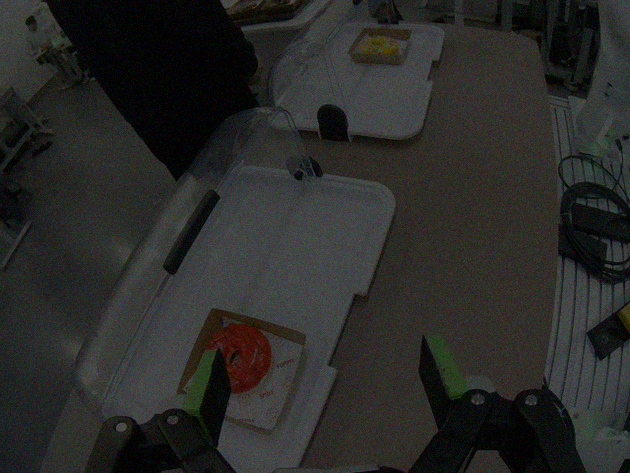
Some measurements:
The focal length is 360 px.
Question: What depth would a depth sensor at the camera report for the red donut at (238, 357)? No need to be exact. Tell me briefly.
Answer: 16 inches or so.

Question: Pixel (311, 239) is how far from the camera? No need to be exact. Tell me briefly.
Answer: Estimated at 21 inches.

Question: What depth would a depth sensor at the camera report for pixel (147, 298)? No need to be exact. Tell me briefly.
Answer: Pixel (147, 298) sits about 13 inches away.

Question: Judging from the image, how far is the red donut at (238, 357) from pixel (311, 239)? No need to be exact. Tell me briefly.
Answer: Approximately 8 inches.

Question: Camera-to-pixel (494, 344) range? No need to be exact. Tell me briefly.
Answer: I'd estimate 15 inches.

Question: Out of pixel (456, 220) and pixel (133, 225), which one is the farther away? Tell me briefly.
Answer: It would be pixel (133, 225).

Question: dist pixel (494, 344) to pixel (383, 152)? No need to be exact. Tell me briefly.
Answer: I'd say 14 inches.

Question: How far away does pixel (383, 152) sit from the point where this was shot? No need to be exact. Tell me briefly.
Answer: Around 24 inches.

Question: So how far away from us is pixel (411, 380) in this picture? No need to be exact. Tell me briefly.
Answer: About 16 inches from the camera.

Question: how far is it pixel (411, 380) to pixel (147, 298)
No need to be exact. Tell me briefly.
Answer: 12 inches or so.

